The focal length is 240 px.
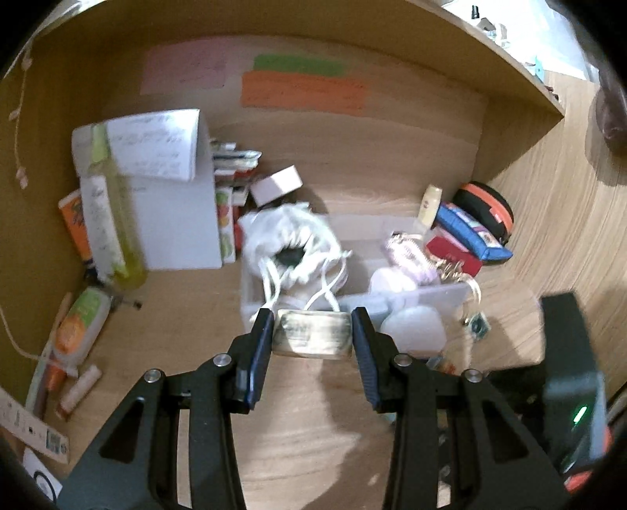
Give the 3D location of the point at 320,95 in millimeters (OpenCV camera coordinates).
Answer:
(12, -258, 332)

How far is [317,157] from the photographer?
394mm

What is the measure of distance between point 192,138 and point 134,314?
0.694ft

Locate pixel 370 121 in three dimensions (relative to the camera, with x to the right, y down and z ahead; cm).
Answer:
(10.2, -23.3, 37.4)

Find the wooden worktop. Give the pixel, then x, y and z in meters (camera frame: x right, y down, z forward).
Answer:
(188, 326), at (-0.137, 0.080, 0.231)

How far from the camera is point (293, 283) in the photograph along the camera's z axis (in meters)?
0.198

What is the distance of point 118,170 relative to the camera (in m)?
0.197

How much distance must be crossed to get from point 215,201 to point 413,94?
0.394 meters

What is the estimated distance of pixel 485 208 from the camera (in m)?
0.381

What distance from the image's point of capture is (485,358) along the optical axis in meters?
0.219

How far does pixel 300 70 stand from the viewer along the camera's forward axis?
301mm

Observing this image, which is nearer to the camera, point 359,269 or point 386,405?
point 386,405

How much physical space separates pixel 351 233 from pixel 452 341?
0.203m

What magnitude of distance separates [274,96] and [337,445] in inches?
17.50

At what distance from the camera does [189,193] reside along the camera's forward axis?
10.04 inches

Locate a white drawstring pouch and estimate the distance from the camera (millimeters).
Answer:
(292,239), 194 millimeters

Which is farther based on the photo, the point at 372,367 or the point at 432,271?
the point at 432,271

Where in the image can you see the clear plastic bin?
(447, 292)

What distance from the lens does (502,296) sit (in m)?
0.318

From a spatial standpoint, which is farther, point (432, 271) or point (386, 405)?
point (432, 271)
